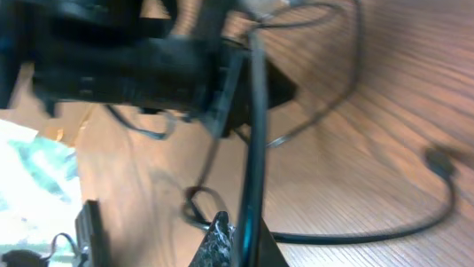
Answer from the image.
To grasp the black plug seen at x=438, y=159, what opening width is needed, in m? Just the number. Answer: 0.016
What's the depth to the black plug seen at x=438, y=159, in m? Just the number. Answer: 0.208
